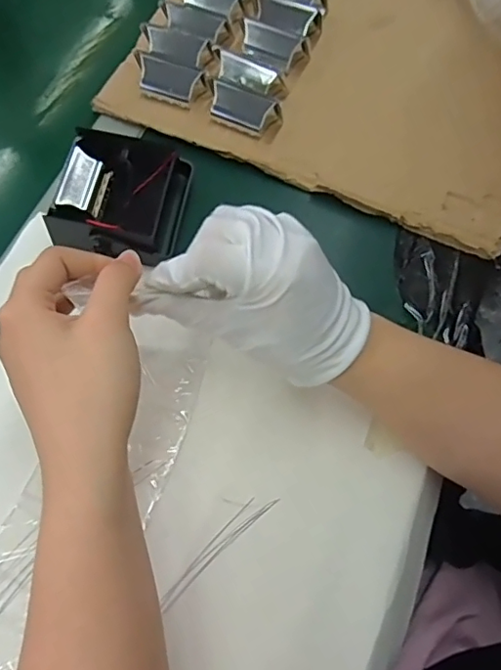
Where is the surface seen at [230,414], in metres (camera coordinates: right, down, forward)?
(-0.014, 0.053, 0.367)

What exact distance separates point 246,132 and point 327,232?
0.108 meters

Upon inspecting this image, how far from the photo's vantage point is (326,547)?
342 millimetres

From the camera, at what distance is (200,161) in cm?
44.8

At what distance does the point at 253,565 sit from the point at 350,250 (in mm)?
246

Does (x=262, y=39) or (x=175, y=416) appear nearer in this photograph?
(x=175, y=416)

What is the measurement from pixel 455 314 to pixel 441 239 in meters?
0.062

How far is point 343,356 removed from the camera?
32.0cm

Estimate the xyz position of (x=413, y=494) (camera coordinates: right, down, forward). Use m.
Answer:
(0.105, 0.103, 0.358)

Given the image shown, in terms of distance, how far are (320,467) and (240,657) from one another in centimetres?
12.3

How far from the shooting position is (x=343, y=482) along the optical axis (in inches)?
14.16

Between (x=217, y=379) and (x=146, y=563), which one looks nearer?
(x=146, y=563)

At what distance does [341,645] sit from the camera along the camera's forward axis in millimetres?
321

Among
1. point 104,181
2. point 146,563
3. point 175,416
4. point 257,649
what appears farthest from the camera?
point 104,181

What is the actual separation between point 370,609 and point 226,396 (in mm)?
157

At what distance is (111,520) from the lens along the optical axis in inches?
9.56

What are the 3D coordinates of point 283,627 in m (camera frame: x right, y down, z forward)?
(0.019, 0.174, 0.322)

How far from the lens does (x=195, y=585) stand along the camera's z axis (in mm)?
324

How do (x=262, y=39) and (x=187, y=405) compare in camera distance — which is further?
(x=262, y=39)

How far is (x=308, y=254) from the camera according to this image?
29.0 centimetres

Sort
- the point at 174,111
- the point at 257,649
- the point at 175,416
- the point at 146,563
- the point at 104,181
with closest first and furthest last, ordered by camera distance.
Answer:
the point at 146,563, the point at 257,649, the point at 175,416, the point at 104,181, the point at 174,111

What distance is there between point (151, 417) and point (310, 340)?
12.7 cm

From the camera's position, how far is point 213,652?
0.313 meters
